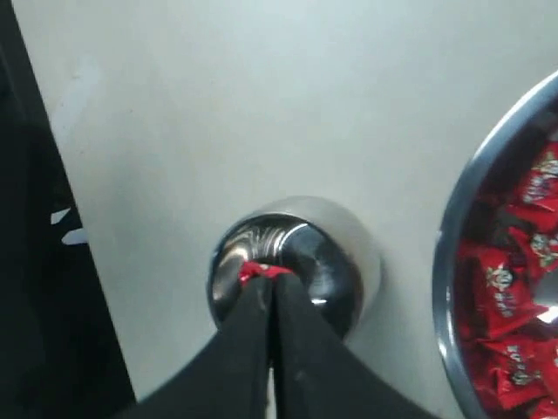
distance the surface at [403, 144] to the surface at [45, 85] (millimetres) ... 257
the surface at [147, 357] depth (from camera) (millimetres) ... 296
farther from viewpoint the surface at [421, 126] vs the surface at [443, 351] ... surface at [421, 126]
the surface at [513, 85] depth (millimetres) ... 215
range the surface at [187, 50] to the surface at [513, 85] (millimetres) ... 190
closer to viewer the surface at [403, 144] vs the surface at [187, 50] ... surface at [403, 144]
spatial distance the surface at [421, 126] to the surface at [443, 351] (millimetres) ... 112
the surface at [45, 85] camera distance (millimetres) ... 317
